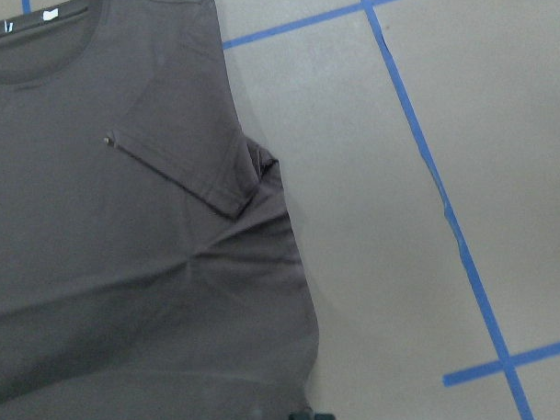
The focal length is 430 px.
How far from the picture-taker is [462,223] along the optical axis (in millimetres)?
415

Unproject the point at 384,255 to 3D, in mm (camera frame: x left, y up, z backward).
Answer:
(-101, -44, -412)

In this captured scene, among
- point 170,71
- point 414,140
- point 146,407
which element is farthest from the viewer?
point 170,71

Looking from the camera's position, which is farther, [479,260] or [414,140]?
[414,140]

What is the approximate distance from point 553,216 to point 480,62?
17.9cm

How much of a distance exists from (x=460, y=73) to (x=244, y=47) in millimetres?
239

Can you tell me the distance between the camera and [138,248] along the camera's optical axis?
43.0 cm

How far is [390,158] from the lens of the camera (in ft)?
1.44

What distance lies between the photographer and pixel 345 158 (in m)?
0.44

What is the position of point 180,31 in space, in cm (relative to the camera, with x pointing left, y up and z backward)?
(11.6, 20.8, -49.4)

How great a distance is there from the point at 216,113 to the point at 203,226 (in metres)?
0.13

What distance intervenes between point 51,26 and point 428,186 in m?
0.48

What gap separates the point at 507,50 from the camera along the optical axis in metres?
0.46

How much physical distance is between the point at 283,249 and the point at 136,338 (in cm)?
16.5

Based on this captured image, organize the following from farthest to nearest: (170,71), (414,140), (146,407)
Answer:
(170,71)
(414,140)
(146,407)

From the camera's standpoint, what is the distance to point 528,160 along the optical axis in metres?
0.43

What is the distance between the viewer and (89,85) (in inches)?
19.08

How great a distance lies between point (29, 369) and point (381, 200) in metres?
0.38

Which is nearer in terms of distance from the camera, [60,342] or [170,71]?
[60,342]

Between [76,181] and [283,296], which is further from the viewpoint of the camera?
[76,181]

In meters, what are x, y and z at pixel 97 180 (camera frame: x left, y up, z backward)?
(0.195, 0.032, -0.453)

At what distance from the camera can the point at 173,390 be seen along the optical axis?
0.39m

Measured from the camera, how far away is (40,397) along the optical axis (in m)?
0.40
